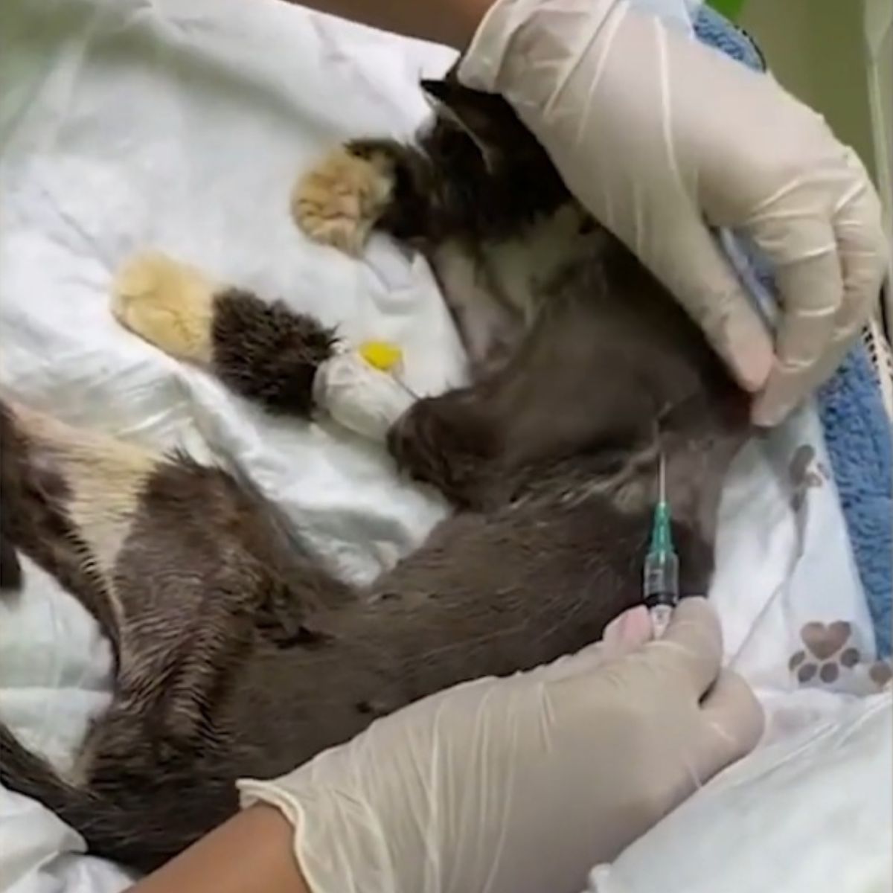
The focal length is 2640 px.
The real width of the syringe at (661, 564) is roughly 10 mm.
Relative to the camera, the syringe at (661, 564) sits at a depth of 860 mm.
